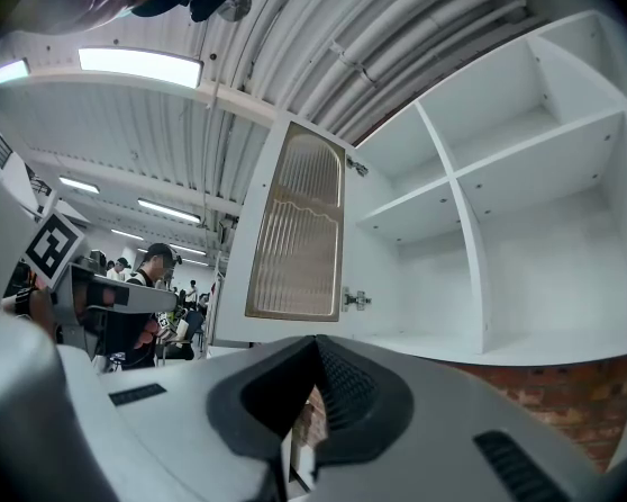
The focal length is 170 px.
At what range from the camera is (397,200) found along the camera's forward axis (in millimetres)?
364

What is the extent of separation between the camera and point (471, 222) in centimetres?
22.8

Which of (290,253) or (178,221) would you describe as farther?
(178,221)

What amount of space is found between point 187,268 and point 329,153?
188.42 inches

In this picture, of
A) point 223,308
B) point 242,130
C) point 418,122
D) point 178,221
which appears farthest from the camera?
point 178,221

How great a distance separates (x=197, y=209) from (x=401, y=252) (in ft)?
12.153

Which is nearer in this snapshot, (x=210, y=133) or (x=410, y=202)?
(x=410, y=202)

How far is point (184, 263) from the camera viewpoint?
3.840 meters

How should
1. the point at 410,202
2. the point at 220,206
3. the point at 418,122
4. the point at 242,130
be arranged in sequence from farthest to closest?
the point at 220,206 → the point at 242,130 → the point at 418,122 → the point at 410,202

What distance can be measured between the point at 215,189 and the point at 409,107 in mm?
2862

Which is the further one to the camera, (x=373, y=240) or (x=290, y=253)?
(x=373, y=240)

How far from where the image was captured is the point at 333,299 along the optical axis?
38.5 centimetres

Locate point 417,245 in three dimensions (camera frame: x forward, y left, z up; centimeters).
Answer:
(51.2, -34.7, 1.8)

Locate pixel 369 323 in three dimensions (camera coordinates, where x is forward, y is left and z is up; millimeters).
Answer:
(418, -148, -194)

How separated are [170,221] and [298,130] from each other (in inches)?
177.38

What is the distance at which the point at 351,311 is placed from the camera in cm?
40.0

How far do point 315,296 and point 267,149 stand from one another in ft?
1.256

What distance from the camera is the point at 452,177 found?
245 mm

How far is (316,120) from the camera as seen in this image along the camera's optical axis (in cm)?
129.1

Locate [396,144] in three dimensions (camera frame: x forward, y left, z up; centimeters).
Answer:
(50.9, -29.0, 37.8)

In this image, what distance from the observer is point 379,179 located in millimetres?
607

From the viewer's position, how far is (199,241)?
3916mm

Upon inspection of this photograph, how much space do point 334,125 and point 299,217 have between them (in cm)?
109.3
